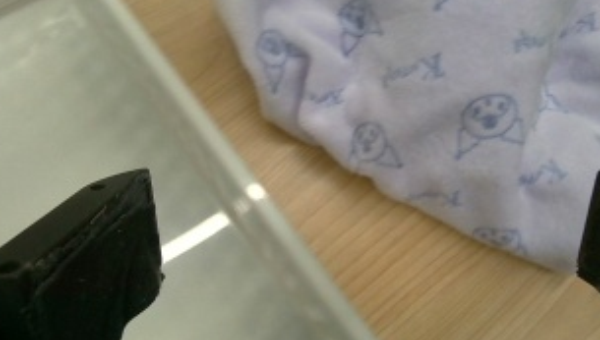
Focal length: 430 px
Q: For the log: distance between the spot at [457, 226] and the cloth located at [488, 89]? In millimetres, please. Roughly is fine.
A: Somewhere around 66mm.
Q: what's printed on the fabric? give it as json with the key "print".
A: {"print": "cartoon animal faces and lettering"}
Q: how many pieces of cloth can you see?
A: there is one piece of cloth.
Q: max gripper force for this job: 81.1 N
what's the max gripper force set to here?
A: 81.1 N
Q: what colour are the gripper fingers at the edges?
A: black
